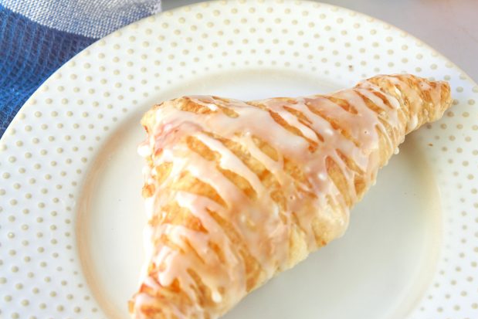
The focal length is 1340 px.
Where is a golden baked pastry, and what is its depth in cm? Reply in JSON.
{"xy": [253, 195], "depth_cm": 48.9}
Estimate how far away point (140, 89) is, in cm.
56.1
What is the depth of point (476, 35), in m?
0.61
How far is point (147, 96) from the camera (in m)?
0.56
